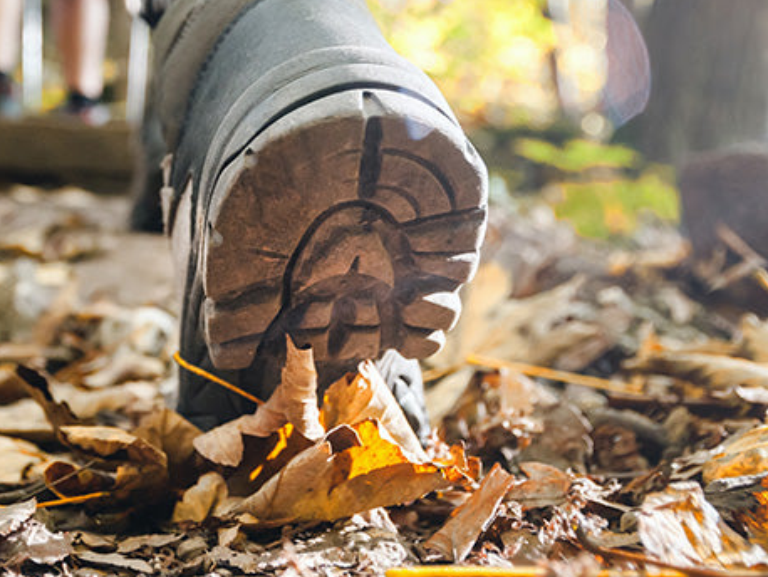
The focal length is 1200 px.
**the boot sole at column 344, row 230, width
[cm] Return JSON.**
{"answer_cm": 9.9}

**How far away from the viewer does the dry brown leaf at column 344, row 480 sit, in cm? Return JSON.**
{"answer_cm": 36.8}

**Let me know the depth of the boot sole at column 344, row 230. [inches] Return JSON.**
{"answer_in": 14.5}

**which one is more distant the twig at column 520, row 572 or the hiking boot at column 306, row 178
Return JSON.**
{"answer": "hiking boot"}

